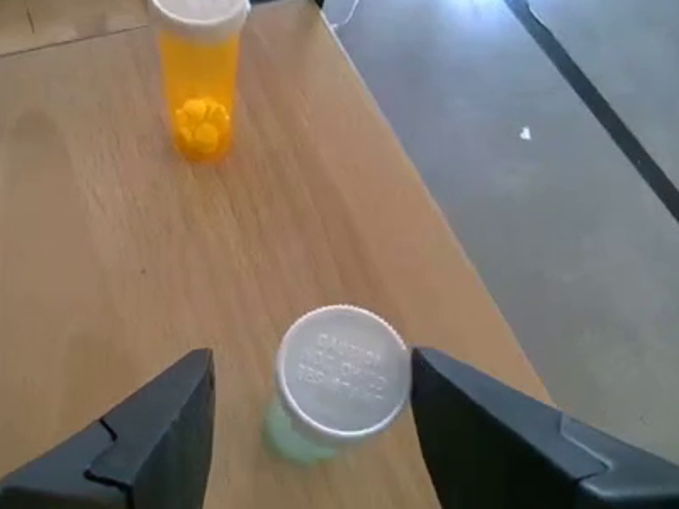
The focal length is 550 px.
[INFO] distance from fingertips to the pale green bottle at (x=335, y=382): 0.6 centimetres
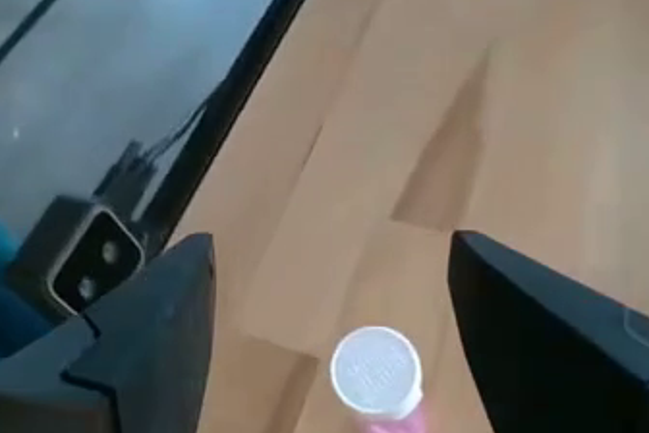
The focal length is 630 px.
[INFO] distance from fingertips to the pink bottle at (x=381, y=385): 8.4 centimetres
